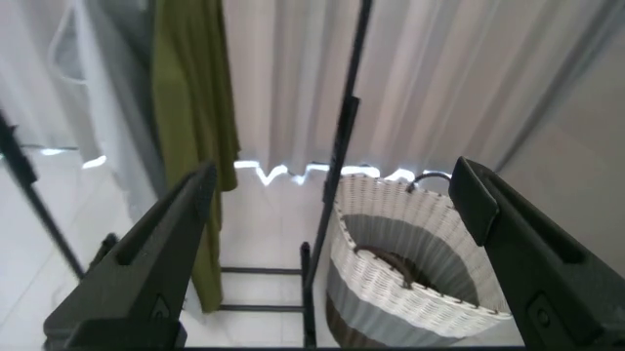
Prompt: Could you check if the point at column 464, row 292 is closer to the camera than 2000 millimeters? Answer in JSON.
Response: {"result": true}

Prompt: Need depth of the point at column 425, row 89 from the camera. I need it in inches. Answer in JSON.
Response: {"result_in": 53.9}

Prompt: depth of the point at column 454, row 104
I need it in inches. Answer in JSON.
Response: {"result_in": 55.7}

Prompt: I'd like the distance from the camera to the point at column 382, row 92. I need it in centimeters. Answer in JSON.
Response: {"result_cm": 138.4}

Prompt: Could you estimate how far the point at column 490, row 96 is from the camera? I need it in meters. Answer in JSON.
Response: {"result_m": 1.401}

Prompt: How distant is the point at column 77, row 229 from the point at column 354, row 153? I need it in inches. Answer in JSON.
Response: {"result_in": 48.2}

